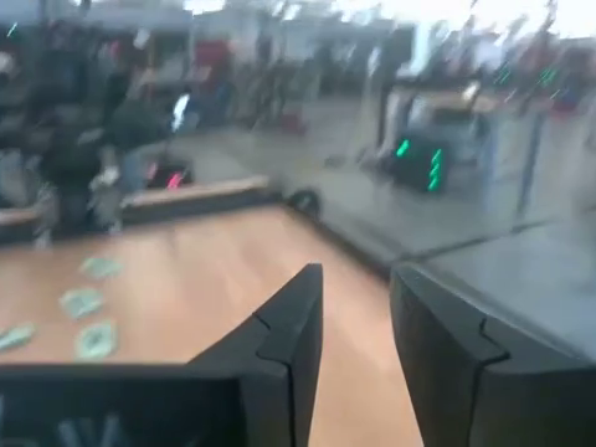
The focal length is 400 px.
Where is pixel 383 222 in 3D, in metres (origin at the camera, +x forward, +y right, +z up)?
(3.005, 0.644, 0.005)

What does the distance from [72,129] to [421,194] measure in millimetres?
3347

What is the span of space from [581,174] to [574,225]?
659mm

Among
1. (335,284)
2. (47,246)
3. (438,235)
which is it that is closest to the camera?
(335,284)

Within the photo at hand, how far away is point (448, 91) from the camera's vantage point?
360.3cm

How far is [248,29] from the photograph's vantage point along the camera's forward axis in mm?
4349

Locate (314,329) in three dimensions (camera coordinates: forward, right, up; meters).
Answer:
(0.075, 0.003, -0.020)

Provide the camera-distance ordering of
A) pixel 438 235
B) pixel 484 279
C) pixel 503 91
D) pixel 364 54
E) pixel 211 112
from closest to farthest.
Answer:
1. pixel 484 279
2. pixel 438 235
3. pixel 503 91
4. pixel 364 54
5. pixel 211 112

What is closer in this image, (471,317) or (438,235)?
(471,317)

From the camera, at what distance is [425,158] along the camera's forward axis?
355.5cm

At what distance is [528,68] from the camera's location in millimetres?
3292

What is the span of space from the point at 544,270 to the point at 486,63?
6.820 feet

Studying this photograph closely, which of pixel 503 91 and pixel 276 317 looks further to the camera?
pixel 503 91

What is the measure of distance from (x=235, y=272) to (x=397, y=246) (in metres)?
2.199

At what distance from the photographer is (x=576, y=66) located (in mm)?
3128

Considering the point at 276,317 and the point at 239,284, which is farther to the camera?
the point at 239,284

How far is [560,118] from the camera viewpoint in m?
3.285

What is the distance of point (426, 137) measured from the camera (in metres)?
3.629

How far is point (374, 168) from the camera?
4.216 metres

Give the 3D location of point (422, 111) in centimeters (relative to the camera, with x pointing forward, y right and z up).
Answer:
(367.2, 116.4, 104.5)

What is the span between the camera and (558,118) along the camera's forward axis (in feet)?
10.794

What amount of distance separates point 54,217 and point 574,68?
3.840 m

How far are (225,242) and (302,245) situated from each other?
0.127 meters
